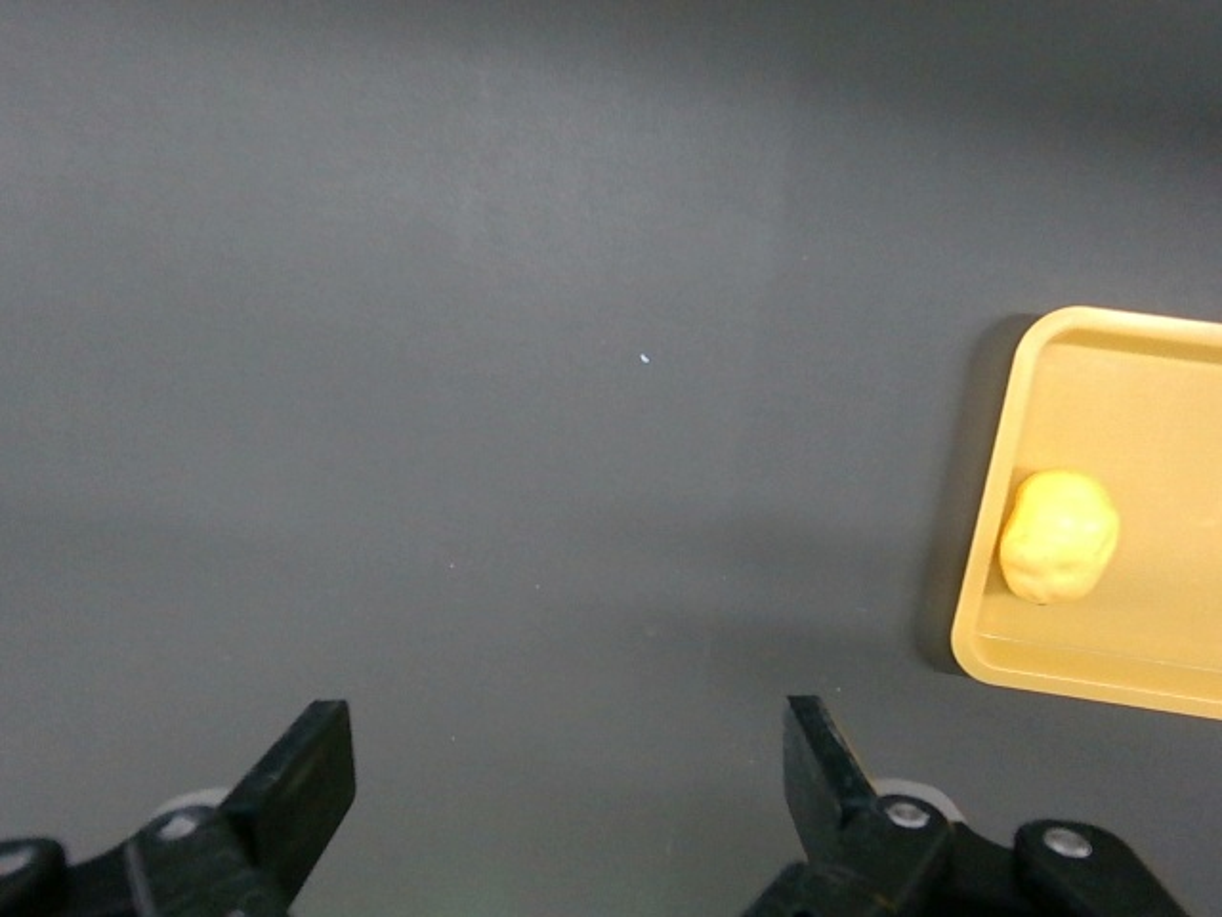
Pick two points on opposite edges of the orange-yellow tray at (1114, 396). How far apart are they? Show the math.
True span ≈ 26.2 cm
Opposite edges: (1083, 696), (1135, 313)
Apparent span = √((1135 − 1083)² + (696 − 313)²) = 387 px
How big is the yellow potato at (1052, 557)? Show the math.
True span ≈ 8.9 cm
Opposite edges: (1038, 603), (1080, 474)
Apparent span = √((1080 − 1038)² + (603 − 474)²) = 136 px
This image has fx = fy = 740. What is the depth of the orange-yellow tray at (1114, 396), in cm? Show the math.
Depth = focal length × true span / apparent span = 740 × 26.2 / 387 = 50.1 cm
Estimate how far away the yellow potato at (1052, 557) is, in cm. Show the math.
Depth = focal length × true span / apparent span = 740 × 8.9 / 136 = 48.4 cm
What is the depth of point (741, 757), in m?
0.575
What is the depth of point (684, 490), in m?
0.540
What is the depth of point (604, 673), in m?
0.572
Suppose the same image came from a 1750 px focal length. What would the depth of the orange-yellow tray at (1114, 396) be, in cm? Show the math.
Depth = focal length × true span / apparent span = 1750 × 26.2 / 387 = 118.5 cm
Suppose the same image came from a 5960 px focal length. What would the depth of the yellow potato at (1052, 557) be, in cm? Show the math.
Depth = focal length × true span / apparent span = 5960 × 8.9 / 136 = 390.0 cm
